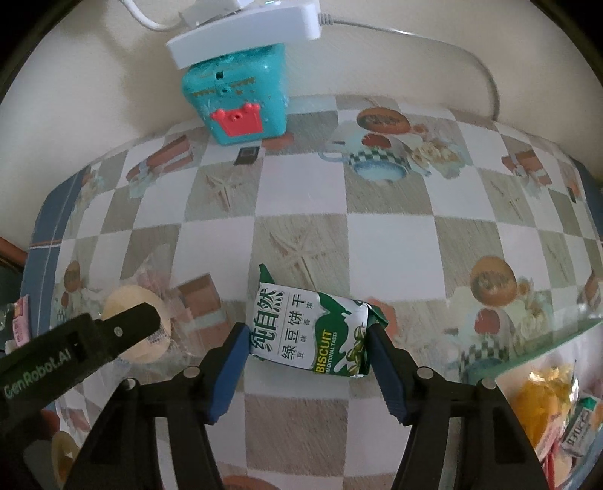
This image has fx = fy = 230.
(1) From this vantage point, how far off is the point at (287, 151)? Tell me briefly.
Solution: 0.181 m from the camera.
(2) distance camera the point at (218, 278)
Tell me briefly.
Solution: Approximately 0.153 m.
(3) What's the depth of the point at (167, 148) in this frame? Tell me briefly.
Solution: About 0.205 m from the camera.
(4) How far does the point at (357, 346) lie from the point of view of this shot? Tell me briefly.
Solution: Approximately 0.100 m.
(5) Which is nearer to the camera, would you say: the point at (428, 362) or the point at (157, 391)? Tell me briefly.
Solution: The point at (157, 391), I think.
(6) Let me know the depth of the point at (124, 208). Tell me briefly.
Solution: 0.187 m from the camera.
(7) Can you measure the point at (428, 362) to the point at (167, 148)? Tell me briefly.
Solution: Estimated: 0.316 m.
